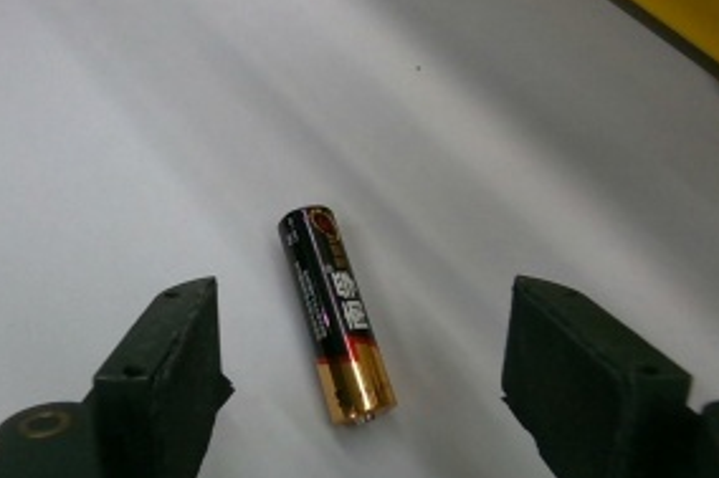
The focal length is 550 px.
Guess the length of the battery at (358,390). Answer: 4.9 centimeters
What's the grasp width for the battery at (358,390)? Answer: 1.3 centimeters
